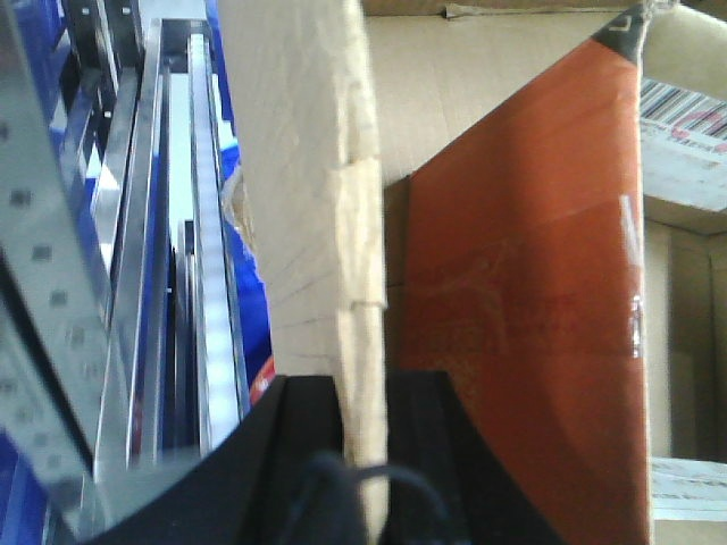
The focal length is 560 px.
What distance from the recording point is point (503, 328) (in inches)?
7.45

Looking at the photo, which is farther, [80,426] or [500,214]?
[80,426]

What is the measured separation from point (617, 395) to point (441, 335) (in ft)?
0.347

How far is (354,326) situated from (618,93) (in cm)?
10.1

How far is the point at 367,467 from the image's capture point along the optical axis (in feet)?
0.258

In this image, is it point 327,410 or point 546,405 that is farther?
point 546,405

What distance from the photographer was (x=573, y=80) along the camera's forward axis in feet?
0.519

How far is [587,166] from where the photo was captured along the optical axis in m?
0.149

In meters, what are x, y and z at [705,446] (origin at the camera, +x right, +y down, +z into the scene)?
(0.187, 0.105, 0.299)

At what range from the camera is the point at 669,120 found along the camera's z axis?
0.225m

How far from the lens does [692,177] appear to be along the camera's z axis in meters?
0.267

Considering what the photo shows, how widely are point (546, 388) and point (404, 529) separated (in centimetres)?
10.7

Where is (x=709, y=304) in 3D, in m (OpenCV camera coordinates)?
(0.201, 0.032, 0.320)

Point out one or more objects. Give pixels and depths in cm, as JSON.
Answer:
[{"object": "orange-brown panel", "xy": [512, 317], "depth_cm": 18.3}]

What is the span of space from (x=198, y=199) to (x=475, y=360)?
53.1 centimetres

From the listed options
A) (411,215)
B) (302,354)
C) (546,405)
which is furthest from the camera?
(411,215)

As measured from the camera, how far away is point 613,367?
0.135m

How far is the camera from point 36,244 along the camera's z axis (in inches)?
13.92
